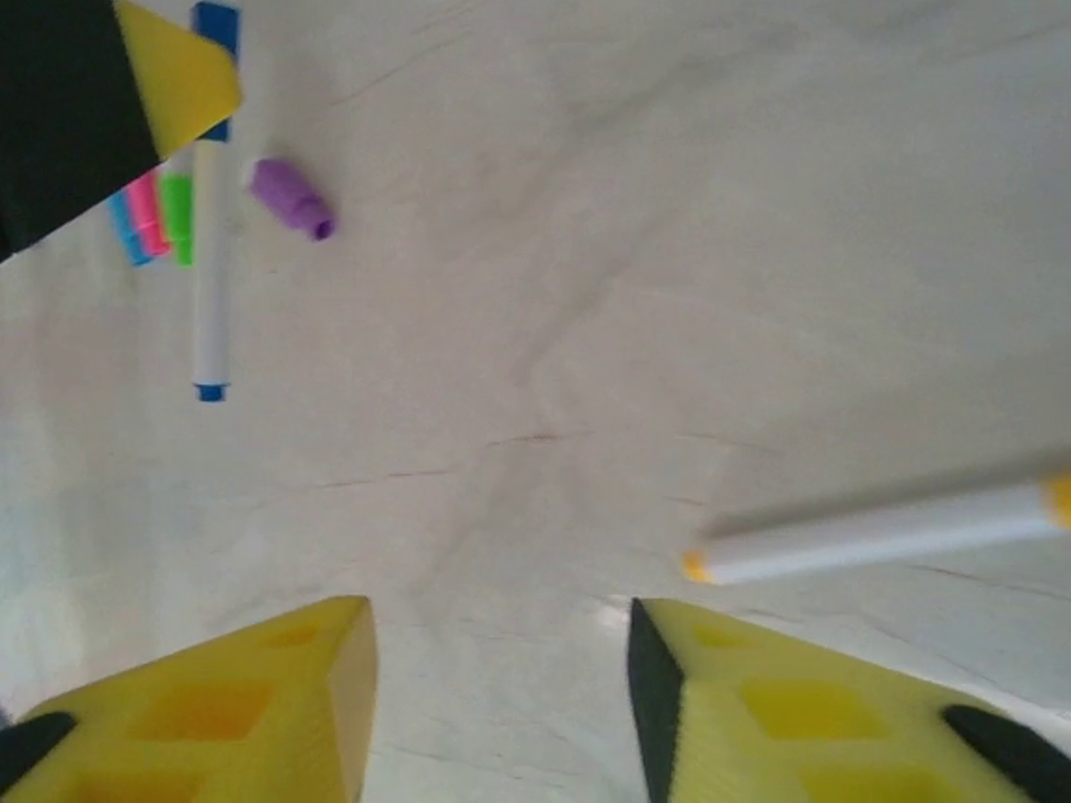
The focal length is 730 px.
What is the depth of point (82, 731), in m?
0.060
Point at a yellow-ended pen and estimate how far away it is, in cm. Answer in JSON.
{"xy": [872, 534], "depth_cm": 15.0}
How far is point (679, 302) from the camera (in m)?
0.168
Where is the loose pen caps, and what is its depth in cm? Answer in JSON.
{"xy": [153, 218], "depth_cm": 29.5}
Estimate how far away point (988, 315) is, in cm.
13.1
